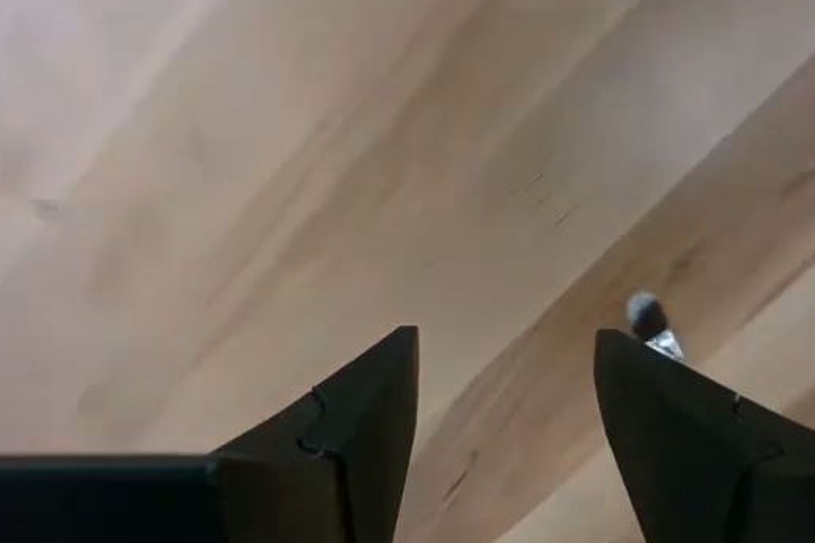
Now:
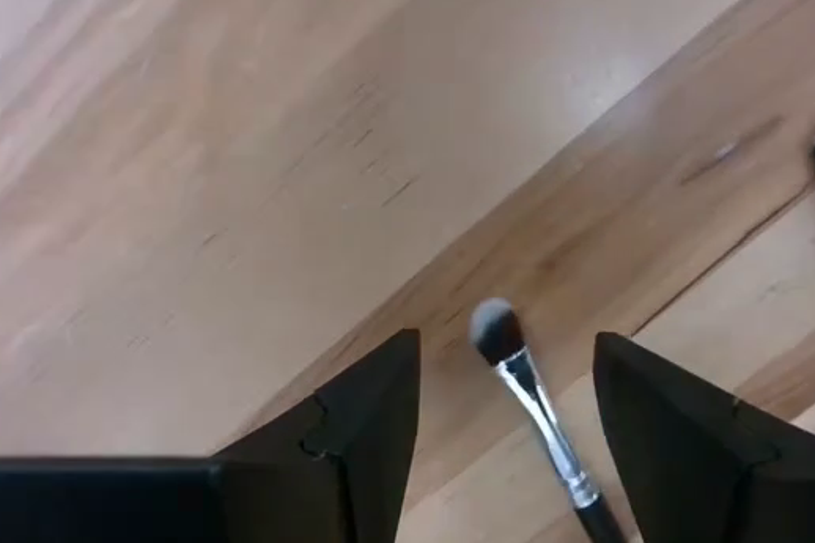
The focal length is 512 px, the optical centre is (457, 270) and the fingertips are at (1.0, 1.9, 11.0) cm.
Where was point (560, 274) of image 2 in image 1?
[692, 270]
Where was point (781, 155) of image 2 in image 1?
out of view
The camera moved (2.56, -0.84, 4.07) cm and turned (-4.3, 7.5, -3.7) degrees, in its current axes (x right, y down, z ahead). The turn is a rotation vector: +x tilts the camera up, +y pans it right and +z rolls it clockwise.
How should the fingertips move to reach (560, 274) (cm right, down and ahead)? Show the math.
Match in image 1: (692, 270)
Lens distortion: small
Without the rotation = (692, 270) rotated by (4.3, -7.5, 3.7) degrees = (616, 245)
Parallax in x = 616 − 560 = 56 px
Pixels from centre = 616 − 457 = 159 px
Depth = (focal length × move right − pixels from centre × move ahead) ÷ parallax = (512 × 2.56 − 159 × 4.07) ÷ 56 = (1310.72 − 647.13) ÷ 56 = 663.59 ÷ 56 = 11.8 cm
Right of the camera = (x − centre x) × depth ÷ focal length = (560 − 457) × 11.8 ÷ 512 = 2.4 cm
Down from the camera = (y − centre y) × depth ÷ focal length = (274 − 270) × 11.8 ÷ 512 = 0.1 cm
From the fingertips = (right, down, depth) − fingertips = (2.4, 0.1, 11.8) − (1.0, 1.9, 11.0) = (1.4, -1.8, 0.8) cm
Between the fingers? maybe
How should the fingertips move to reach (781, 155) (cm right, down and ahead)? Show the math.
Match in image 1: out of view, so can't triangulate
Depth by eye ≈ 11.1 cm
Right of the camera = (x − centre x) × depth ÷ focal length = (781 − 457) × 11.1 ÷ 512 = 7.0 cm
Down from the camera = (y − centre y) × depth ÷ focal length = (155 − 270) × 11.1 ÷ 512 = -2.5 cm
From the fingertips = (right, down, depth) − fingertips = (7.0, -2.5, 11.1) − (1.0, 1.9, 11.0) = (6.0, -4.4, 0.1) cm
Between the fingers? no
